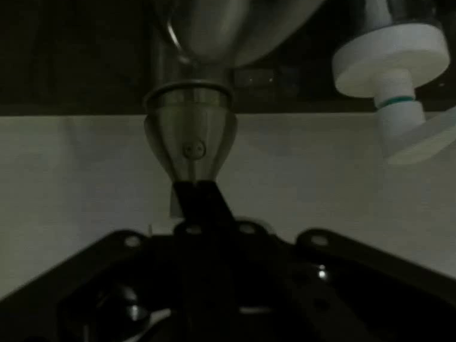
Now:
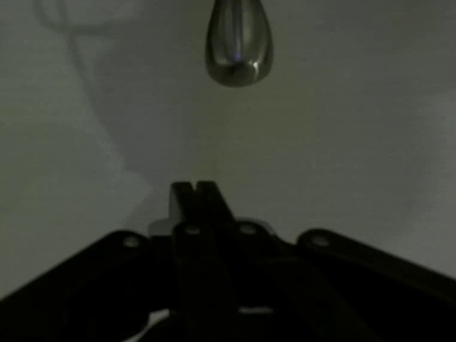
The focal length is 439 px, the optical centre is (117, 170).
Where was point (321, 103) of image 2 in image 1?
hidden
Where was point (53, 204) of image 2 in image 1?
out of view
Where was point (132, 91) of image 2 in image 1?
hidden
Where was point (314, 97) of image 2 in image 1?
hidden
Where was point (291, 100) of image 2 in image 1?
hidden
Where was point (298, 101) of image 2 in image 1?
hidden
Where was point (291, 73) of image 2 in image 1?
hidden
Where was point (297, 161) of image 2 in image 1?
hidden
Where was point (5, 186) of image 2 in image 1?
out of view
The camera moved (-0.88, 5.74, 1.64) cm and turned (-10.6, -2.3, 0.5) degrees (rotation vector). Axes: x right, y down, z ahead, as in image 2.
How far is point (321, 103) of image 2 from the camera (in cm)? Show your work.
In image 1: hidden, so can't triangulate
Depth ≈ 30.6 cm
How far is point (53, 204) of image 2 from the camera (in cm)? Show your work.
In image 1: out of view, so can't triangulate
Depth ≈ 32.8 cm
